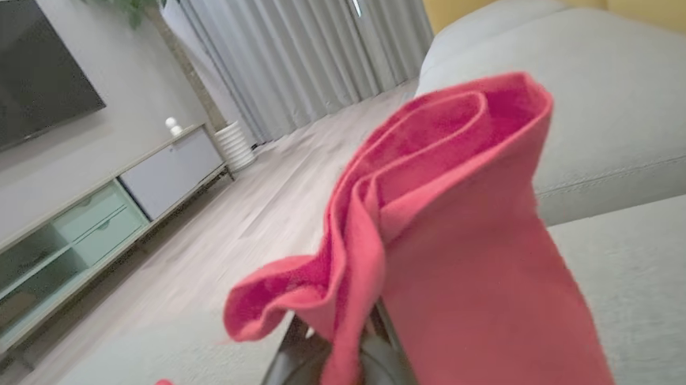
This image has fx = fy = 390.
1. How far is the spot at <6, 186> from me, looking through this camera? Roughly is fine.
202 centimetres from the camera.
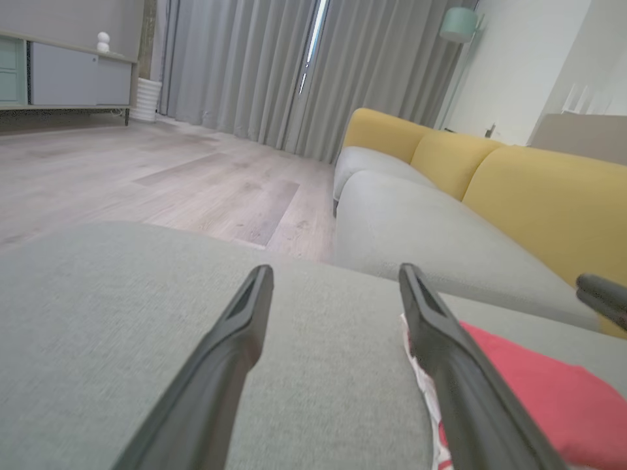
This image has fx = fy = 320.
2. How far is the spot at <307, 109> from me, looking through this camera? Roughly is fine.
353 centimetres from the camera.
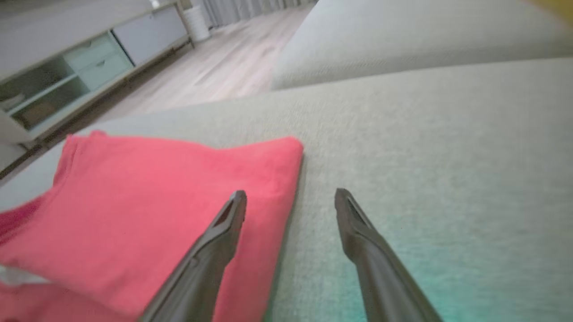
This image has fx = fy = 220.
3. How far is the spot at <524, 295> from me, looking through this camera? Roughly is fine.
9 centimetres from the camera.
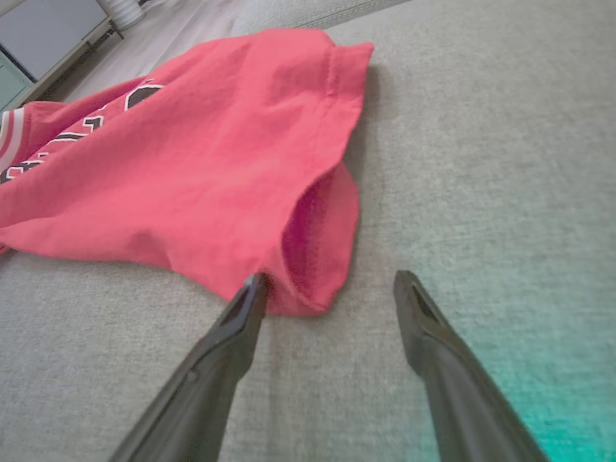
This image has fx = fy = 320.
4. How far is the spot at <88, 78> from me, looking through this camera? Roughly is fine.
218 centimetres from the camera.
